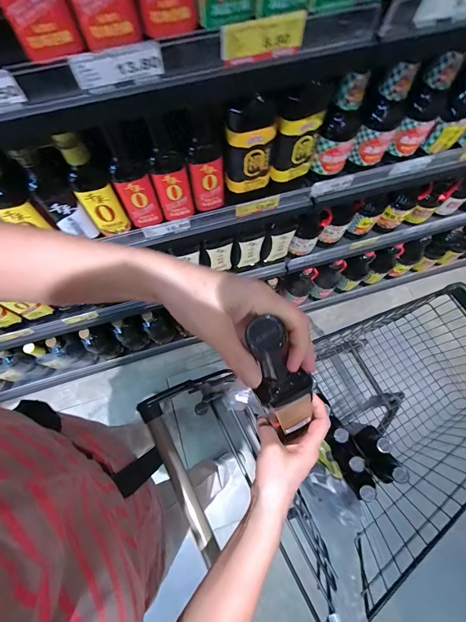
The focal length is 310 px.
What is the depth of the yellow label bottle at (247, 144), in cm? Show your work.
Endpoints: (251, 96), (250, 192)
Physical span ≈ 16.3 cm
Span in the image = √((251 − 250)² + (192 − 96)²) = 96 px
Distance = focal length × physical span / span in the image = 310 × 16.3 / 96 = 52.6 cm
